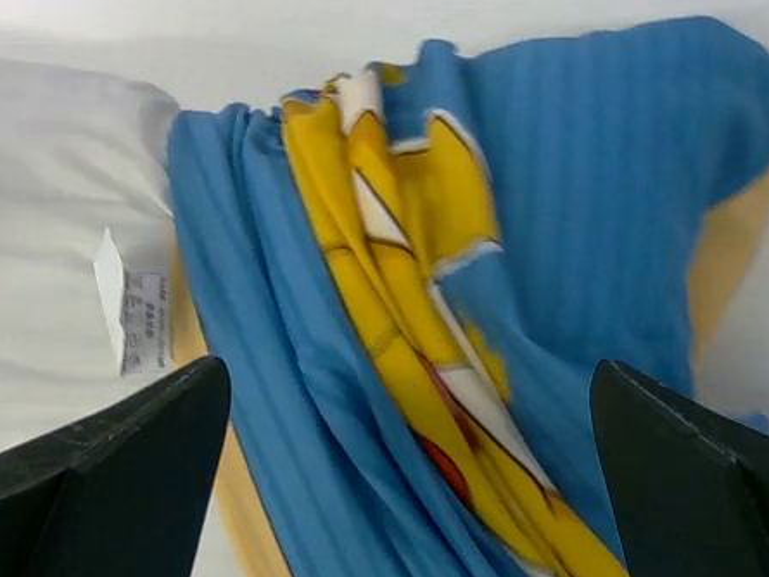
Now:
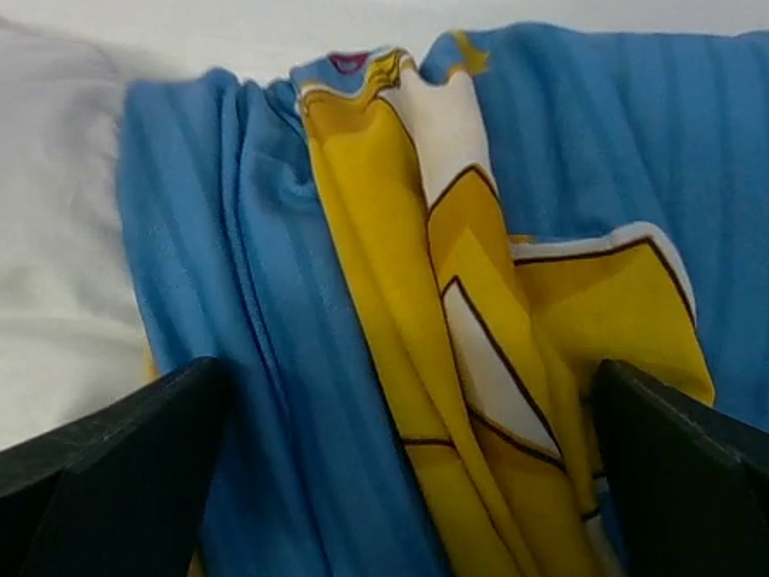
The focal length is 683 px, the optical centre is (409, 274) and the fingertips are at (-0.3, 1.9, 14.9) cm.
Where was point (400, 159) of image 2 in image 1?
[333, 121]
